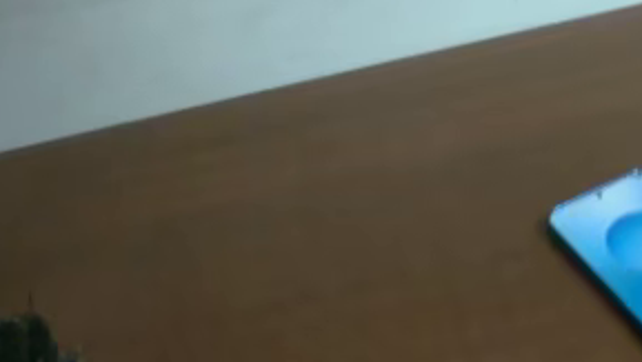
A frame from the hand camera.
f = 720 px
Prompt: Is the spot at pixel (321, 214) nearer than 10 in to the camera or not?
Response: No

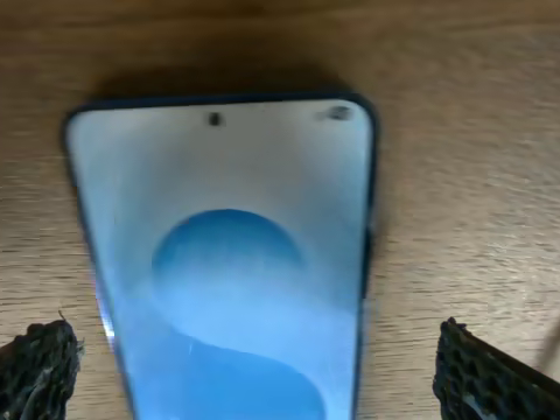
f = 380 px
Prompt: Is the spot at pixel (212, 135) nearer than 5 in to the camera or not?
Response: Yes

